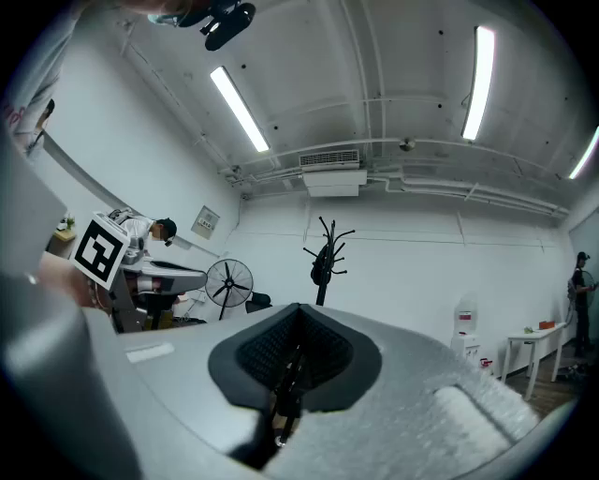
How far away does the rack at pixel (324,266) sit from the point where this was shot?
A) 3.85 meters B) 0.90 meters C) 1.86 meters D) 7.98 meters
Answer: B) 0.90 meters
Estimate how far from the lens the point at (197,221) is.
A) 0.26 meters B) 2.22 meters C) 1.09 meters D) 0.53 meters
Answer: B) 2.22 meters
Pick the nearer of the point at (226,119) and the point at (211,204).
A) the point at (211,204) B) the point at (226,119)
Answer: B) the point at (226,119)
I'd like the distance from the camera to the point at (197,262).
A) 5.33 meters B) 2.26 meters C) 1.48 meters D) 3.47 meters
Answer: B) 2.26 meters
